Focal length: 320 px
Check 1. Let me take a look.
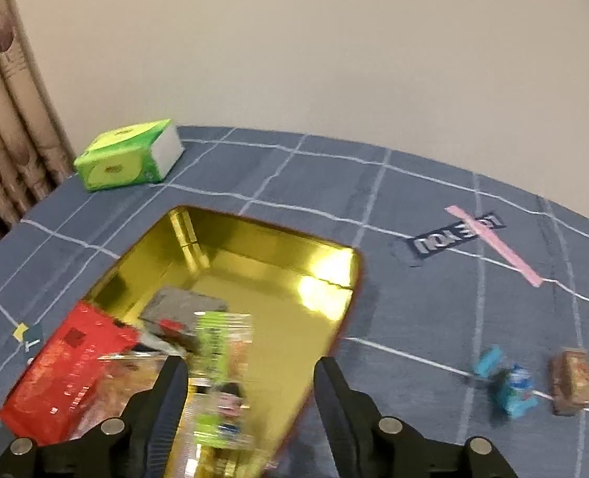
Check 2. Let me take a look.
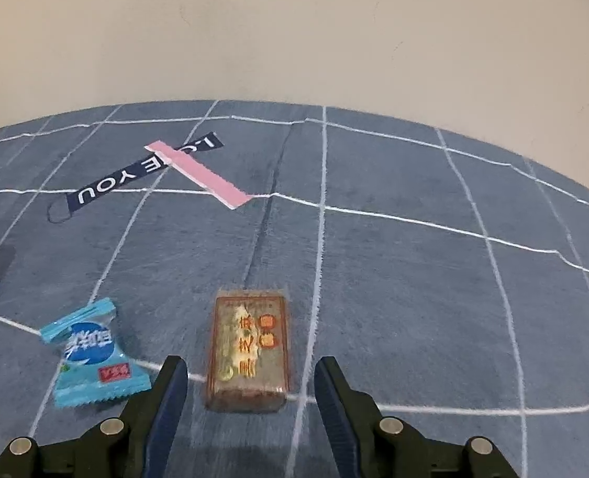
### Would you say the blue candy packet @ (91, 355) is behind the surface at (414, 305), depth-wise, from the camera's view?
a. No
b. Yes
a

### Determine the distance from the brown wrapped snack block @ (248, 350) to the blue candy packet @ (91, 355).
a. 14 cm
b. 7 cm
b

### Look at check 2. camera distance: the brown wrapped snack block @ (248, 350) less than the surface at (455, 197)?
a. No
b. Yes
b

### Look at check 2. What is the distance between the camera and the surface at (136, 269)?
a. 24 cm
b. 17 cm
b

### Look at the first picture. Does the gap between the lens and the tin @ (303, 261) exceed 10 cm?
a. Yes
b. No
a

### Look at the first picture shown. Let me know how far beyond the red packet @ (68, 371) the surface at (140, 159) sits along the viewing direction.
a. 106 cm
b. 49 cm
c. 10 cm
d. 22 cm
d

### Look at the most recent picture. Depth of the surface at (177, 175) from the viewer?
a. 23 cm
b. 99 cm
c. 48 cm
a

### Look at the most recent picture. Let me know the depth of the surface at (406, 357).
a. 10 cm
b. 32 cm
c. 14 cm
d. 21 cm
c

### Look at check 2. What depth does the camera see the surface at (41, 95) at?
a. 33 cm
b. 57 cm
a

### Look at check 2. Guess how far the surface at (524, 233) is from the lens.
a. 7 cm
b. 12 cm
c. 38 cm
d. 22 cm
d

